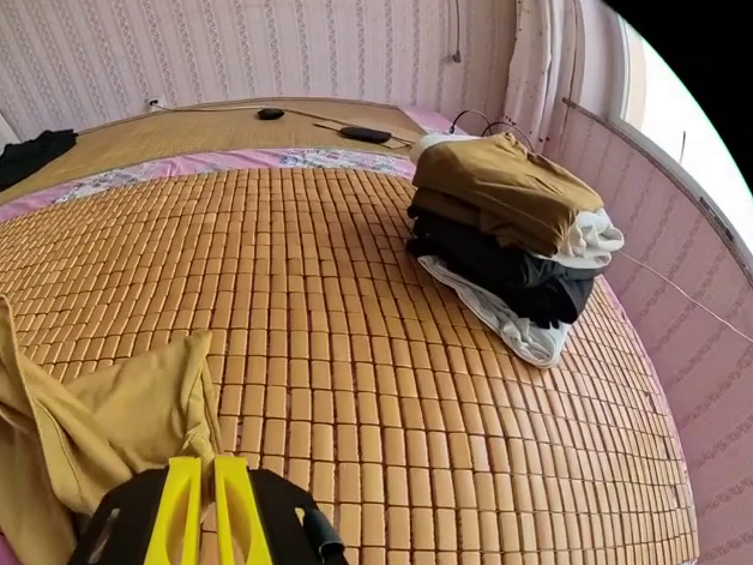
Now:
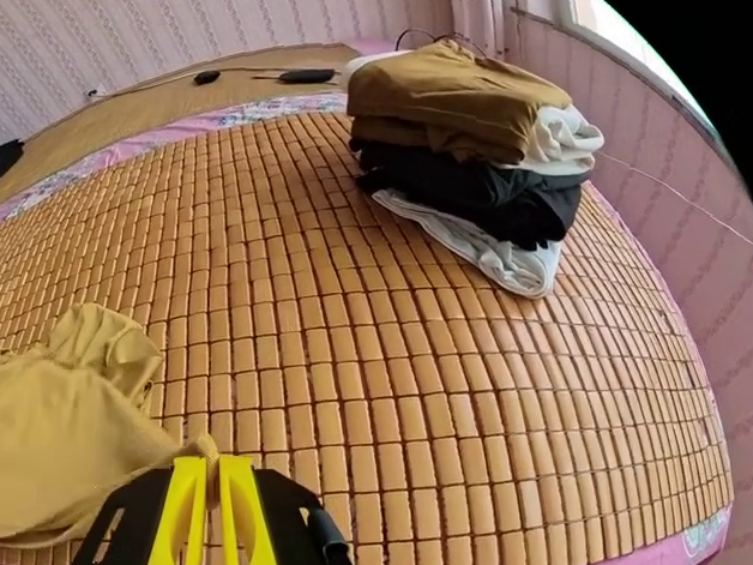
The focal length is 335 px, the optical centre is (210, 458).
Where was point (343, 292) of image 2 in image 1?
[388, 336]
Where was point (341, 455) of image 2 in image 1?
[378, 471]
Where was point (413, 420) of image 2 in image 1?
[438, 451]
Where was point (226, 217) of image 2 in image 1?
[286, 250]
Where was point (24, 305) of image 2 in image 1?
[71, 286]
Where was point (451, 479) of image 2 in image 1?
[466, 503]
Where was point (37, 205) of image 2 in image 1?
[91, 196]
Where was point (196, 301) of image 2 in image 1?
[256, 318]
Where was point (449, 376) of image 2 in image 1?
[469, 420]
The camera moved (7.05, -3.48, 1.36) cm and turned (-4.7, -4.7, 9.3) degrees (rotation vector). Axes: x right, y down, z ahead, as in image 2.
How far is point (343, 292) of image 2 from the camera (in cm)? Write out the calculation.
Match in image 1: (388, 336)
Lens distortion: too large to triangulate
Depth by eye ≈ 29.4 cm
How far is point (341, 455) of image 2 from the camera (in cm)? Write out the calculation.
Match in image 1: (378, 471)
Lens distortion: too large to triangulate
Depth by eye ≈ 25.4 cm
